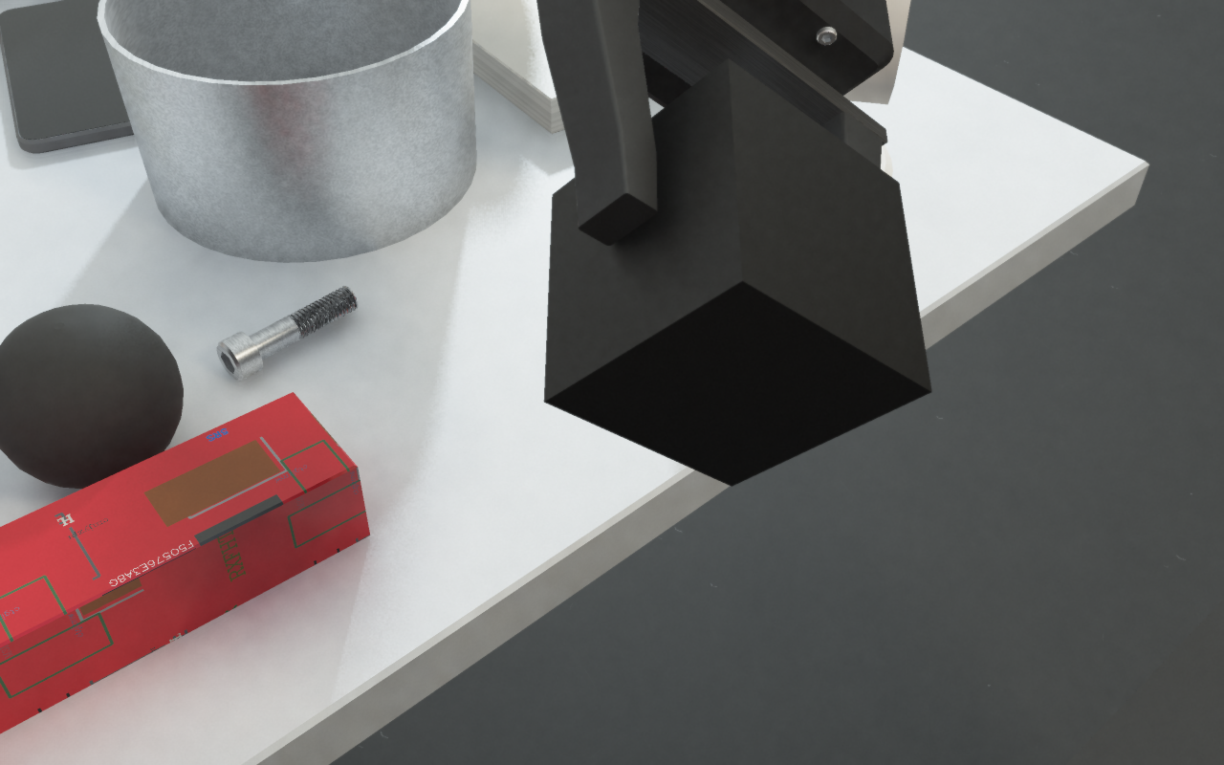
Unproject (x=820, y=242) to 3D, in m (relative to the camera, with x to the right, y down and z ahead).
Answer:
(0.042, -0.028, 0.251)

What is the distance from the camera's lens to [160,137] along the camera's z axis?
55.5 cm

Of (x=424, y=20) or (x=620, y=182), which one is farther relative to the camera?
(x=424, y=20)

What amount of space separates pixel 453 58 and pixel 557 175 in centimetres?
9.4

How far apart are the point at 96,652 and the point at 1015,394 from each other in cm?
119.0

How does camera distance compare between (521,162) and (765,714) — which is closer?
(521,162)

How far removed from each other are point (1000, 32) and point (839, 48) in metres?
1.898

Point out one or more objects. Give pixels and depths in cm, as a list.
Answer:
- phone [60,76]: 69.0 cm
- ball [86,394]: 43.4 cm

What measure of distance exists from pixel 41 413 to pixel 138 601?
0.260ft

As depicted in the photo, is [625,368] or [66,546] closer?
[625,368]

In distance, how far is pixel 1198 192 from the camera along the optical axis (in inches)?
67.63

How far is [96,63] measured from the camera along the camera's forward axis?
0.701 meters

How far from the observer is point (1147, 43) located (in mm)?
2031

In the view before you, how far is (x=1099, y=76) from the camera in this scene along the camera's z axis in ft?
6.393

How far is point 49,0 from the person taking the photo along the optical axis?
2.538 feet

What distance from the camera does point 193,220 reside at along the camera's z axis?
0.582 meters

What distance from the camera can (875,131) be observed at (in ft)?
1.097

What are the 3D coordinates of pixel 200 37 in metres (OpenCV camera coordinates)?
(-0.215, -0.180, 0.649)
